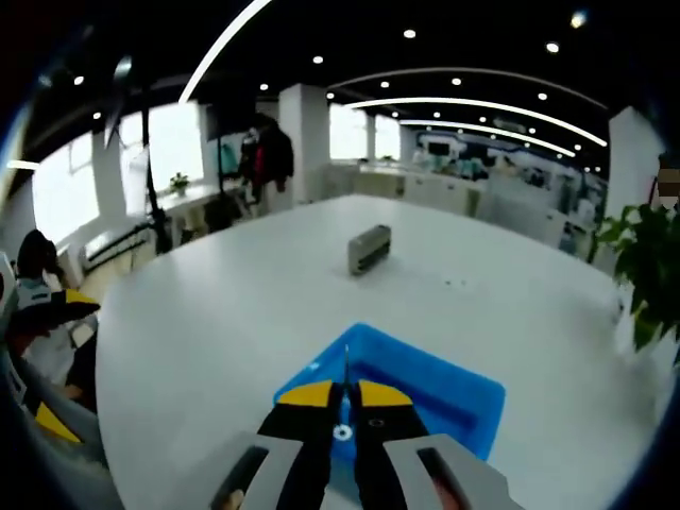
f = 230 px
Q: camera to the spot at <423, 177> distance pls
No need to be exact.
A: 92 inches
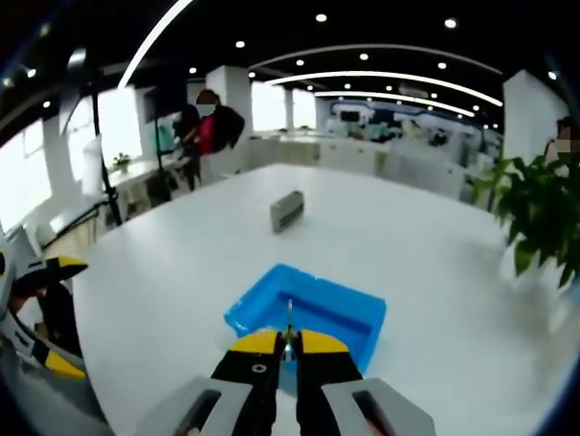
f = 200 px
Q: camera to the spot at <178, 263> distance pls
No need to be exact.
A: 15 inches
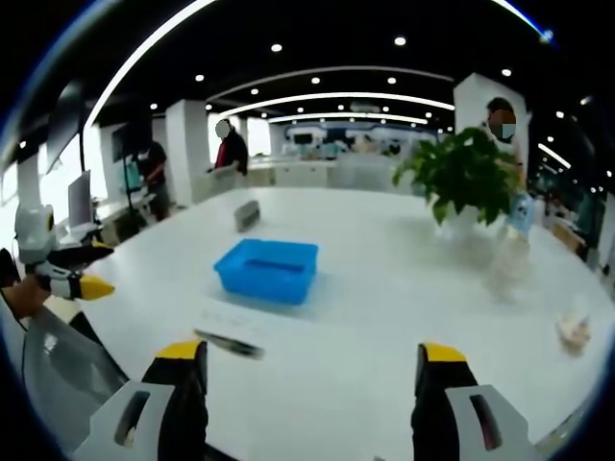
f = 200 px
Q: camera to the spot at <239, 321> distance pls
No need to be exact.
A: 12 inches
